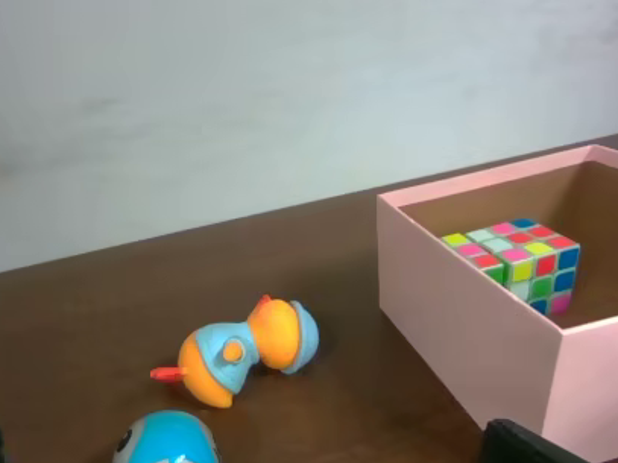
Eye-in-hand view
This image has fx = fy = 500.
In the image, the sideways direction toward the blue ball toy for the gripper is left.
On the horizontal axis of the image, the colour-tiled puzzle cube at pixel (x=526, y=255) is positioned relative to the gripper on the right.
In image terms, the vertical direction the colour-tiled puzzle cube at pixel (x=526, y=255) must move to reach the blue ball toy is down.
